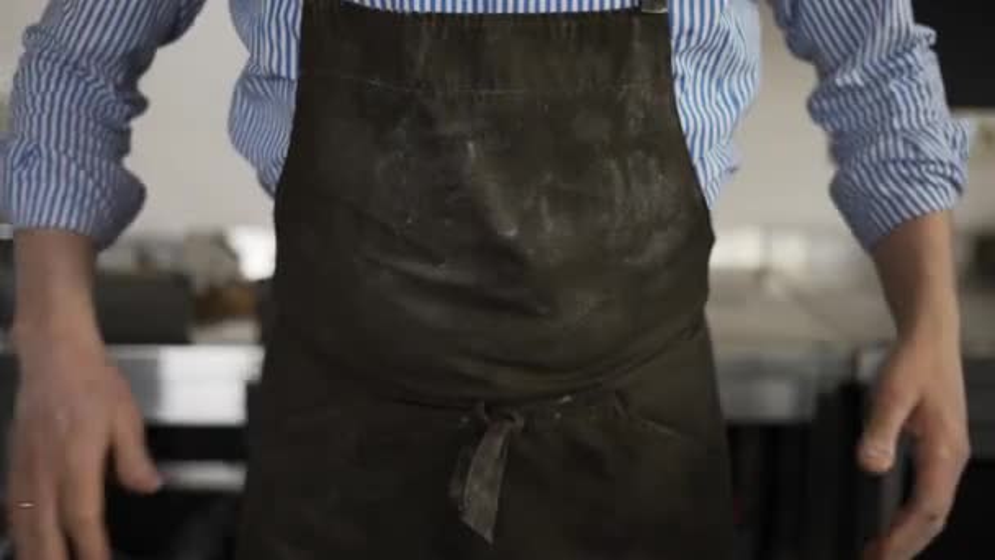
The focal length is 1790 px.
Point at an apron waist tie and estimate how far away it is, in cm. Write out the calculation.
Location: (485, 470)
Opposite edges: (470, 528), (499, 411)
Size in pixels = √((499 − 470)² + (528 − 411)²) = 121 px
Physical size ≈ 9.0 cm
Depth = focal length × physical size / size in pixels = 1790 × 9.0 / 121 = 133.1 cm
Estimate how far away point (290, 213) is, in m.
1.363
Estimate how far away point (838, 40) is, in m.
1.467
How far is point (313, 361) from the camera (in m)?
1.394
